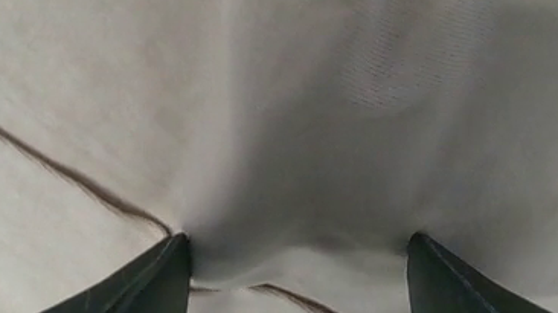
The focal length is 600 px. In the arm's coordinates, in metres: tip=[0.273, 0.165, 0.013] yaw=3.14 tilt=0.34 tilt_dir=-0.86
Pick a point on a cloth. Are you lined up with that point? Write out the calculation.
Cloth: at (262, 63)
Going straight down, the gripper lands at: (299, 245)
Gap right in the picture: about -0.006 m
Gap up in the picture: about 0.049 m
Picture right, in the arm's axes = (cos(yaw), sin(yaw)) = (cos(3.14), sin(3.14)) = (-1.000, 0.002)
Picture up, in the arm's axes = (-sin(yaw), cos(yaw)) = (-0.002, -1.000)
Move = gap right * picture right + gap up * picture up = -0.006 * (-1.000, 0.002) + 0.049 * (-0.002, -1.000) = (0.006, -0.049) m
New position = tip + move = (0.273, 0.165) + (0.006, -0.049) = (0.279, 0.116) m
Length of the move = sqrt(0.006^2 + (-0.049)^2) = 0.049 m
Lined up (within 0.02 m)? 0.049 >= 0.02, so no
